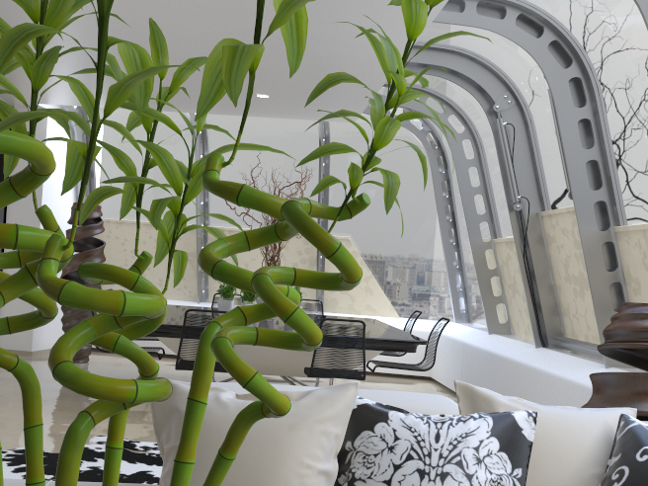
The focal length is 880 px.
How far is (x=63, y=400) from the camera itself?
7.53m

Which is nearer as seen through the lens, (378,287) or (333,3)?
(333,3)

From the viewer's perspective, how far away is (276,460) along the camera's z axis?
7.29 feet

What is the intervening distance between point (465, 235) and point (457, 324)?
1.11 metres

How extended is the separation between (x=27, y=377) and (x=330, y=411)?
4.83ft

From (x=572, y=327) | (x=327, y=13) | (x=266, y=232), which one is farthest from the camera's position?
(x=572, y=327)

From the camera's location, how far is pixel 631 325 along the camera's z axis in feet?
12.4

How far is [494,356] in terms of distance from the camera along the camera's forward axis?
8043 mm

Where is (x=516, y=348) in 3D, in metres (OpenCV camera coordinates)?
(1.77, 0.97, 7.94)

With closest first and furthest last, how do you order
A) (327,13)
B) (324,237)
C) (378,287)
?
(324,237)
(327,13)
(378,287)

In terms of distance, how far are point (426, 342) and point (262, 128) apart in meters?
4.80

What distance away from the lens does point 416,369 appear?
304 inches

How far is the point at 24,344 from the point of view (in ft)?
34.5

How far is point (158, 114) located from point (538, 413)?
6.00ft

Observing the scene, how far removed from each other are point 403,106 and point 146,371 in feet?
27.6

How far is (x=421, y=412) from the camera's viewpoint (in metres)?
2.79

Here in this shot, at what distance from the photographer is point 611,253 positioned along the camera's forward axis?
623 cm

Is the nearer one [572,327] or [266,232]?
[266,232]

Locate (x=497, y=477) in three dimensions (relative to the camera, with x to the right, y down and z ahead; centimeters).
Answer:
(46, 62, 227)

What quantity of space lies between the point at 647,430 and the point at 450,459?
1.95 ft

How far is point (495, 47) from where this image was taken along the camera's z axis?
7.15 metres

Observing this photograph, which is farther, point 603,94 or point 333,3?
point 603,94

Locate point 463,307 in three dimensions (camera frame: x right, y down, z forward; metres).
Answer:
(1.79, 0.83, 11.13)
